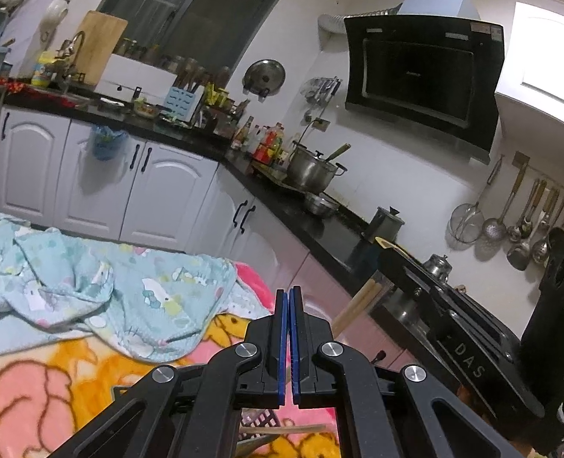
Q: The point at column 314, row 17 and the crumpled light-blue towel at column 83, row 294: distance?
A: 2267 mm
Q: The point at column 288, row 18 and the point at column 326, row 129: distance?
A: 985 mm
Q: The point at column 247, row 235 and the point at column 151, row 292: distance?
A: 608 mm
